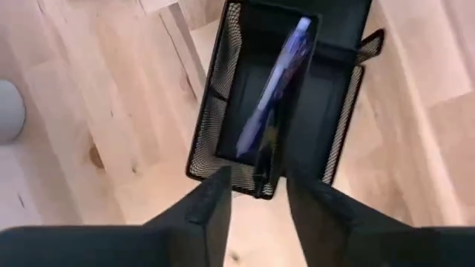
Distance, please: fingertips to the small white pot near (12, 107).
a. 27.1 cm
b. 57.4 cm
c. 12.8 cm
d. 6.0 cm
a
